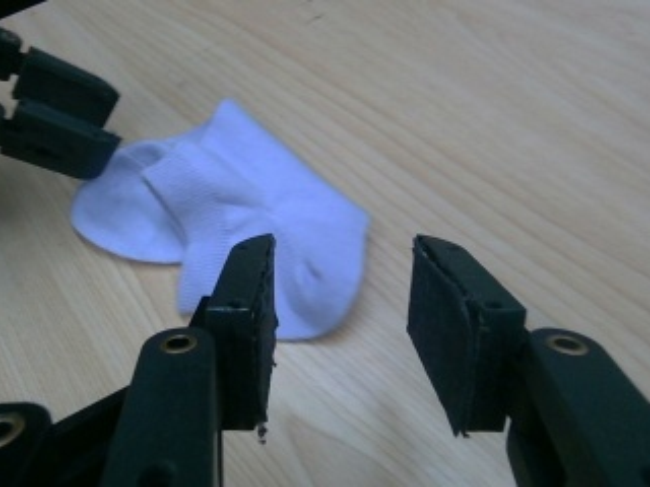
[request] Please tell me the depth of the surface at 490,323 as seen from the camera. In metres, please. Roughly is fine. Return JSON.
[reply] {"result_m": 0.07}
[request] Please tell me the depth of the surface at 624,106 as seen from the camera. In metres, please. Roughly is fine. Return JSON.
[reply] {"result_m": 0.22}
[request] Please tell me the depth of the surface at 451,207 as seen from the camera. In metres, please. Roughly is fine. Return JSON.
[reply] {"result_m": 0.19}
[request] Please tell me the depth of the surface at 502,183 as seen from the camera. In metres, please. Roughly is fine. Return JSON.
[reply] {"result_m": 0.20}
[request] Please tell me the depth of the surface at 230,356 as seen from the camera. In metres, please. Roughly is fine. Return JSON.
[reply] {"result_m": 0.07}
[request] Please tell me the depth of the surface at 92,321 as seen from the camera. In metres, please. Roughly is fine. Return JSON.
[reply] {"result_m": 0.17}
